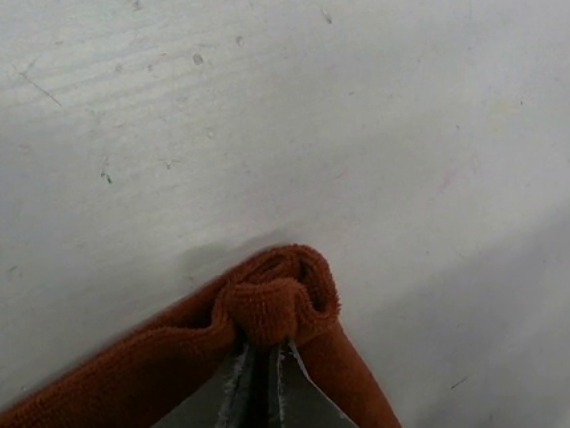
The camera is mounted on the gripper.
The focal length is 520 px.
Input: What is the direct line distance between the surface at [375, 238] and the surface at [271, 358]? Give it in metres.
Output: 0.071 meters
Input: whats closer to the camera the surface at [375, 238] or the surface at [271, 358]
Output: the surface at [271, 358]
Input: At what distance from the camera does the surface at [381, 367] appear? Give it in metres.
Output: 0.186 meters
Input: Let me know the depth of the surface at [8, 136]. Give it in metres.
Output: 0.125 meters
